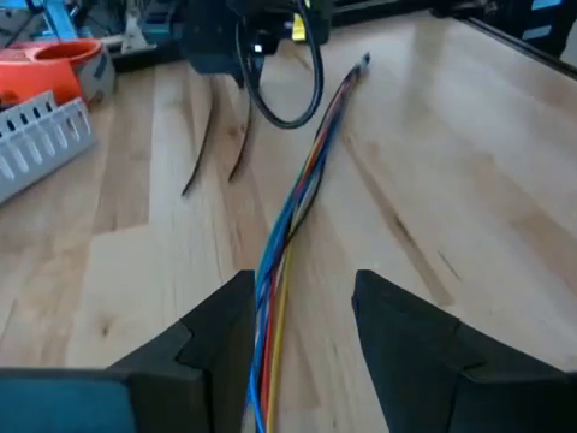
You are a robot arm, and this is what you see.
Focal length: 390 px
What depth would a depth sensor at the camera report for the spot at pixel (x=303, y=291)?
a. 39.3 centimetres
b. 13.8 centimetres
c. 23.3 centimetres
c
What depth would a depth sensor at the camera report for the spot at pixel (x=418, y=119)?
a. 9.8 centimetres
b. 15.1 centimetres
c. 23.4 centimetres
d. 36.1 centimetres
d
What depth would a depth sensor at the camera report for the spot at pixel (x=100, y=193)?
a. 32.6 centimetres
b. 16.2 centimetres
a
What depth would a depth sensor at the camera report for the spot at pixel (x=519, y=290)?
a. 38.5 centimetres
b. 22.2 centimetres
b
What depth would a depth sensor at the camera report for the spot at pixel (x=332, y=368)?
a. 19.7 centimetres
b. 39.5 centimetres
a
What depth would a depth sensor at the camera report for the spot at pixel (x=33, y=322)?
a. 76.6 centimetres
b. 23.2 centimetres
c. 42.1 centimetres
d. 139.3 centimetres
b
